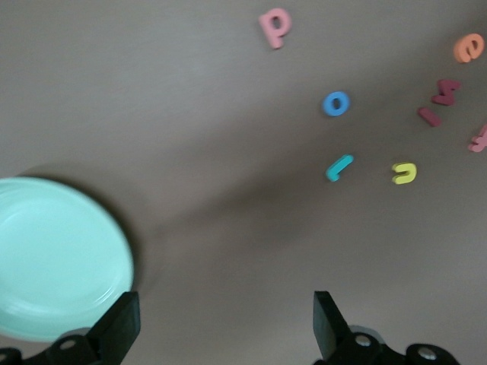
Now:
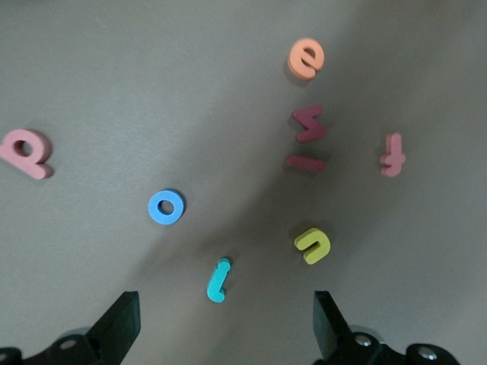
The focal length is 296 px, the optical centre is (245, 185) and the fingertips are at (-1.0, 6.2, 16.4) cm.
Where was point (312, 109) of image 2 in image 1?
[453, 84]
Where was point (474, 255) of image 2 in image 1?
out of view
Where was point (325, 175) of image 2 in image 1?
[435, 131]
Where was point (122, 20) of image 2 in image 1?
out of view
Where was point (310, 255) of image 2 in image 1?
[399, 178]
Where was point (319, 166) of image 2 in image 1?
[437, 123]
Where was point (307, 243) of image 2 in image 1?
[402, 169]
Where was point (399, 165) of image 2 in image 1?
[483, 146]
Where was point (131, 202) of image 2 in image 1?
[315, 90]
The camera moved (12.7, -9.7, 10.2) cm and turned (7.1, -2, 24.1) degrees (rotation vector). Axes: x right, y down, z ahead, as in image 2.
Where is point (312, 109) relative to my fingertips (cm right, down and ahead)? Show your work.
Same point in image 1: (453, 84)
Lens distortion: small
Corrected for the turn = (453, 84) rotated by (-7.1, 2, -24.1) degrees = (407, 46)
Parallax in x = 407 - 312 = 95 px
Pixels from centre = 407 - 245 = 162 px
Depth = (focal length × move right - pixels from centre × move ahead) / parallax = (296 × 12.7 - 162 × 10.2) / 95 = (3759.2 - 1652.4) / 95 = 2106.8 / 95 = 22.2 cm
Right of the camera = (x - centre x) × depth / focal length = (312 - 245) × 22.2 / 296 = 5.0 cm
Down from the camera = (y - centre y) × depth / focal length = (109 - 185) × 22.2 / 296 = -5.7 cm
Offset = (right, down, depth) - fingertips = (5.0, -5.7, 22.2) - (-1.0, 6.2, 16.4) = (6.0, -11.9, 5.8) cm
Between the fingers? no
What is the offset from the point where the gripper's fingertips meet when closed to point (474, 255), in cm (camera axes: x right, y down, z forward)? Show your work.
Same point in image 1: out of view, so can't triangulate
Depth ≈ 26.0 cm
Right of the camera ≈ 20.3 cm
Down from the camera ≈ 6.2 cm
Offset = (right, down, depth) - fingertips = (20.3, 6.2, 26.0) - (-1.0, 6.2, 16.4) = (21.3, 0.0, 9.6) cm
Between the fingers? no
